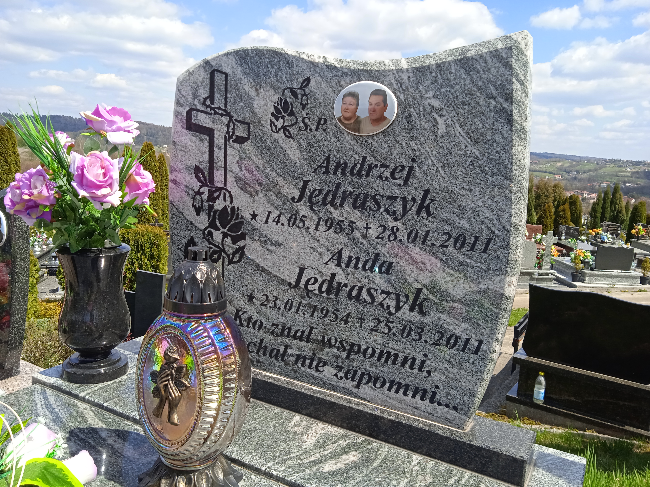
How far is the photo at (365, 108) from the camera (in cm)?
104.6
